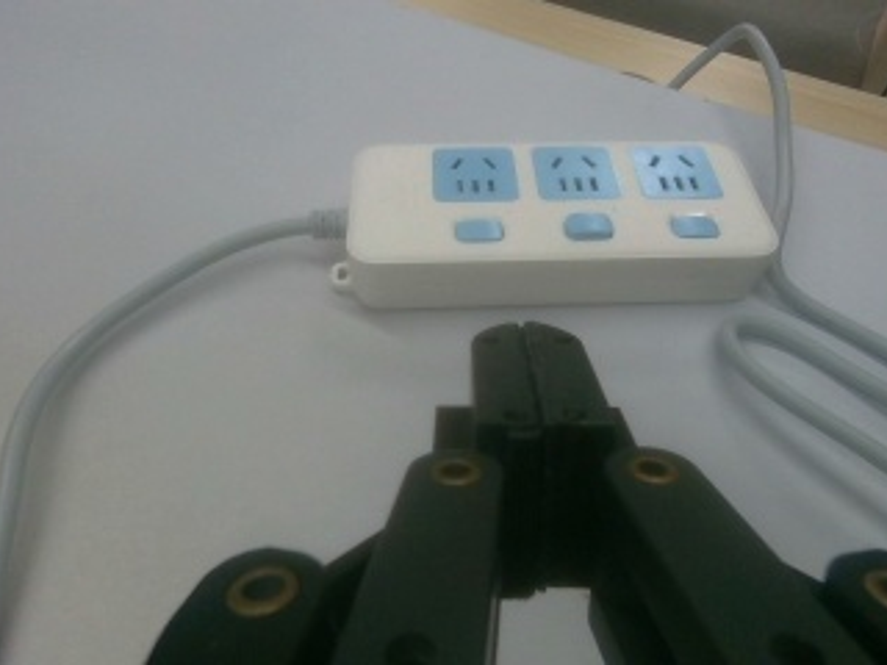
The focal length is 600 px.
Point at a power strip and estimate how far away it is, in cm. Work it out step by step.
Pixel: (561, 220)
Endpoints: (350, 226), (771, 221)
Span in the image = sqrt((771 - 350)^2 + (226 - 221)^2) = 421 px
True span: about 16.4 cm
Depth = focal length * true span / span in the image = 600 * 16.4 / 421 = 23.4 cm
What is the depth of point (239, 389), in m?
0.219
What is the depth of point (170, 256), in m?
0.259
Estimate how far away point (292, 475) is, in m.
0.200
